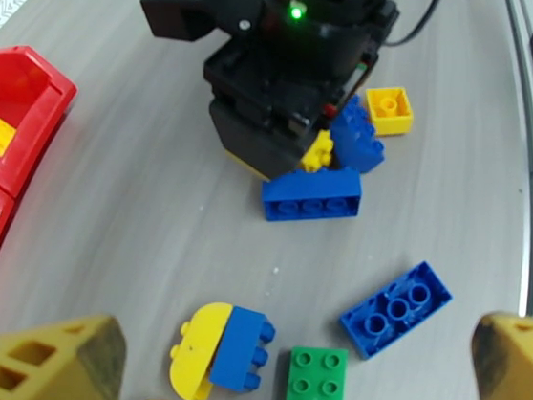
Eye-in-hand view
**Question:** Seen from the camera, would moving leftward make the gripper's sideways miss of the yellow lego at <193, 354> worse?
**Answer:** no

**Question:** If the image were spun a whole turn in its own plane, would the blue lego at <384, 318> lie to the left or right of the yellow lego at <193, 354>?
**Answer:** right

**Question:** Would the yellow lego at <193, 354> have a bigger row number than the blue brick at <328, 192> in an image array where row 0 is the top?
**Answer:** yes

